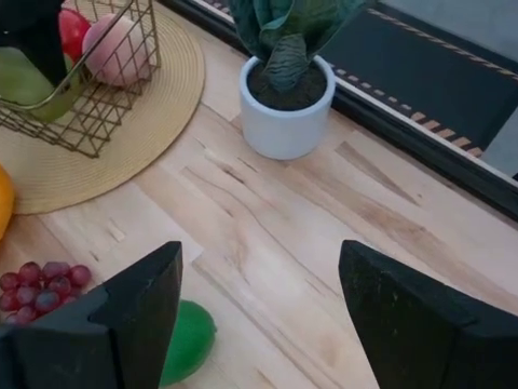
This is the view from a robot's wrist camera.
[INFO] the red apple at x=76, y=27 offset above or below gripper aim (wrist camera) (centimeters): 10.2 up
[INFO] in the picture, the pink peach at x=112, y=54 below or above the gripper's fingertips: above
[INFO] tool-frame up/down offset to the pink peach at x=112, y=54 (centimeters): 6.8 up
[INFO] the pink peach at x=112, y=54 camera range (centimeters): 35.4
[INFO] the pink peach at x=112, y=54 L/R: left
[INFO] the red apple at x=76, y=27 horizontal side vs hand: left
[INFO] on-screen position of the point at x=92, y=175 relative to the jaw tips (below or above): above
